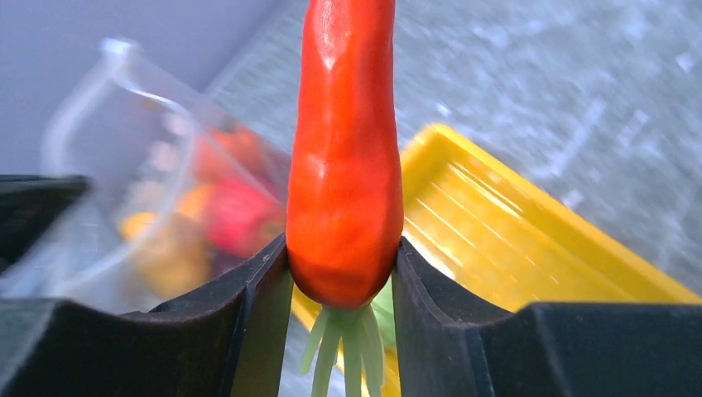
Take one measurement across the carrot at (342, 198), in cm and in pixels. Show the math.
Physical size ~ 3.8 cm
Endpoints: (288, 198), (401, 198)
Size in the image = 401 - 288 = 113 px
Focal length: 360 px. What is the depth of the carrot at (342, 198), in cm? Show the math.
Distance from the camera = focal length * physical size / size in the image = 360 * 3.8 / 113 = 12.1 cm
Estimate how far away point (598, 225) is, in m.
0.355
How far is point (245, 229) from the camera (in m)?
0.311
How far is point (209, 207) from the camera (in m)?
0.323
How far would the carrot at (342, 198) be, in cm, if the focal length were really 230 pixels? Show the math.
Distance from the camera = focal length * physical size / size in the image = 230 * 3.8 / 113 = 7.7 cm
